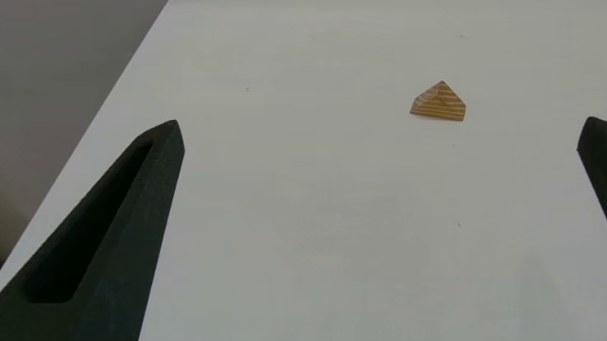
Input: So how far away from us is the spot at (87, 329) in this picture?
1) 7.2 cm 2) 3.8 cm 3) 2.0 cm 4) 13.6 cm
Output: 1
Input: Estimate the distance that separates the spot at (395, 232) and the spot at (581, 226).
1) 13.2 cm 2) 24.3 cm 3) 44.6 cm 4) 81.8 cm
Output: 1
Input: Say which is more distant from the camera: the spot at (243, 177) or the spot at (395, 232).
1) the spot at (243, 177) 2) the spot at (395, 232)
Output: 1
